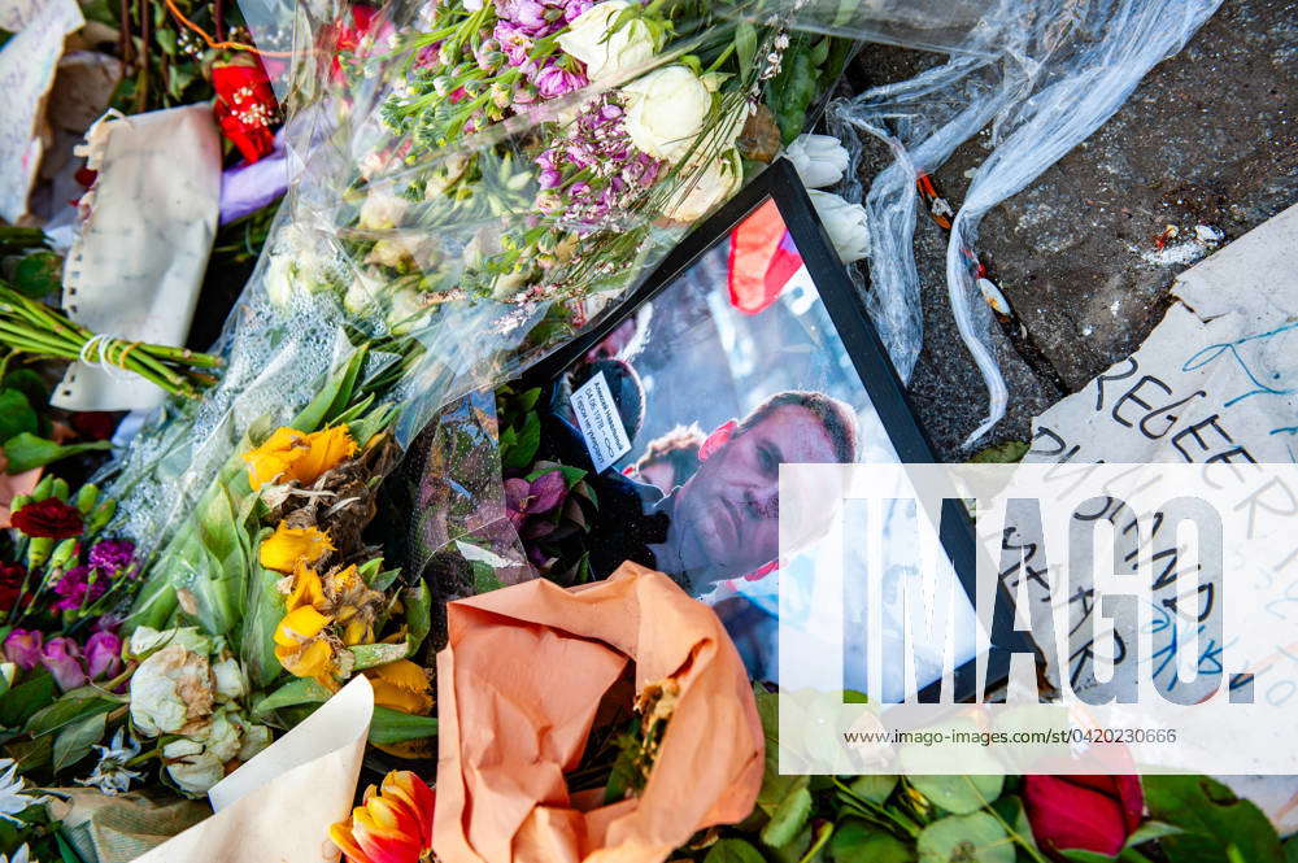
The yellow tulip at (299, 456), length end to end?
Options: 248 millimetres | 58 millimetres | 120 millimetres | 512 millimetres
58 millimetres
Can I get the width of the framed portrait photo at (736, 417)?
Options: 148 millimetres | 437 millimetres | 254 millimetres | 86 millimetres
254 millimetres
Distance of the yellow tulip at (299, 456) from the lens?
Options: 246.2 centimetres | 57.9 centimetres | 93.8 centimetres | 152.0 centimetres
57.9 centimetres
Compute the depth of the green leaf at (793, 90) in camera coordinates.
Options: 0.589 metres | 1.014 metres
0.589 metres
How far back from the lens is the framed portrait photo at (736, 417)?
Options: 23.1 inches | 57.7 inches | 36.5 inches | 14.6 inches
23.1 inches
